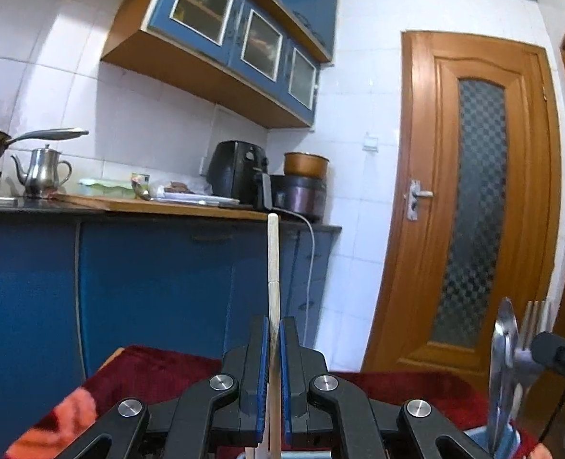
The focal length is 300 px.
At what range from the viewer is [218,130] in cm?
139.4

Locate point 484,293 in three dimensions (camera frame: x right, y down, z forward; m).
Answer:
(0.928, 0.276, 1.107)

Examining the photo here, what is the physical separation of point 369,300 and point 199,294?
95.8cm

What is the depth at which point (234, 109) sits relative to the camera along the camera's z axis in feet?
4.70

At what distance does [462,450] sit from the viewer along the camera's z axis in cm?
4.4

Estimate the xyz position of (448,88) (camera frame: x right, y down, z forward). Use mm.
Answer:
(801, -696, 1159)

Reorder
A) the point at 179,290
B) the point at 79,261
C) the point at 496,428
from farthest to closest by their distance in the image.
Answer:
the point at 179,290 → the point at 79,261 → the point at 496,428

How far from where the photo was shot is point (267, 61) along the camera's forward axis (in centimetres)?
115.6

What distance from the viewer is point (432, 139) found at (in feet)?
3.94

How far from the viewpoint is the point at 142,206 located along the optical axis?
0.53m

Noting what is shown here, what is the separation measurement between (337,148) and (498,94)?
0.93 metres

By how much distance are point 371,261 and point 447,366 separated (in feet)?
2.16

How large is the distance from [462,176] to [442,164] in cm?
10.9

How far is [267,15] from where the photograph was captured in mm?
1087

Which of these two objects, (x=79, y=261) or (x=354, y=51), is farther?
(x=354, y=51)

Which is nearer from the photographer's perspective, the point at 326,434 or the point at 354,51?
the point at 326,434

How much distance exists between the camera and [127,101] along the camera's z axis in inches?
37.63

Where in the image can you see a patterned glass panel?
(480, 216)
